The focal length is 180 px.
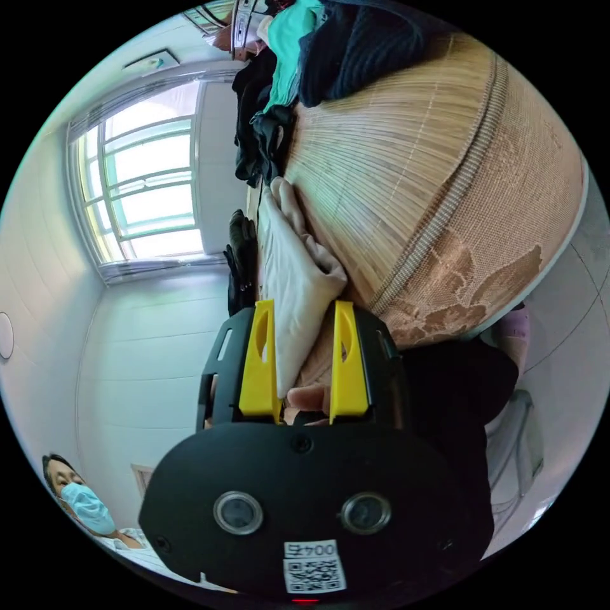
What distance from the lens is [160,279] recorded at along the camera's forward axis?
2374 mm

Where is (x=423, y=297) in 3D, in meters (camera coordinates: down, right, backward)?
(-0.011, 0.101, -0.135)

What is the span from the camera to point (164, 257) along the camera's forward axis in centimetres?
231.6

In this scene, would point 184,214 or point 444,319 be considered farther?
point 184,214

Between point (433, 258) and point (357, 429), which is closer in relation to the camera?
point (357, 429)

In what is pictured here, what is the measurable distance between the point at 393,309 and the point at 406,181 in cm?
11.2

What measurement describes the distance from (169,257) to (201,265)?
1.952 feet

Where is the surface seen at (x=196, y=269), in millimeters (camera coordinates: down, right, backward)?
(-685, -1861, -2628)

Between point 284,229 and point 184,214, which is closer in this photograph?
point 284,229

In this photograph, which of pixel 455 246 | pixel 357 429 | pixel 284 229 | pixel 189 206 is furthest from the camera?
pixel 189 206

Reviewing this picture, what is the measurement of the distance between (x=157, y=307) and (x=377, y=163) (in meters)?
3.013

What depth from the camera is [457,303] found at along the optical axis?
12.4 cm

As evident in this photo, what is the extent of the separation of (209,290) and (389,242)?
2.854m

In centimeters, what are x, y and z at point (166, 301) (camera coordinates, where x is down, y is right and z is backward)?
(-13.3, -210.5, -218.7)

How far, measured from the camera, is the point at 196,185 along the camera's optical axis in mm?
1728

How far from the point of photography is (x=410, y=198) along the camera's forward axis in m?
0.103

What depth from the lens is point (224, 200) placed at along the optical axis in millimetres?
2029

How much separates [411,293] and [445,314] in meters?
0.046

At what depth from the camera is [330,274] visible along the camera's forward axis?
7.62 inches

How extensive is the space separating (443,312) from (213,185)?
2704mm

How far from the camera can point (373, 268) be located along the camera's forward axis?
15.8 centimetres

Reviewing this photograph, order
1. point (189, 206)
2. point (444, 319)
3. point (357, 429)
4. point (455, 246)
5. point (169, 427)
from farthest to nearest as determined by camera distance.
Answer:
point (189, 206) > point (169, 427) > point (444, 319) > point (455, 246) > point (357, 429)

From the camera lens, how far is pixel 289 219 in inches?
11.24
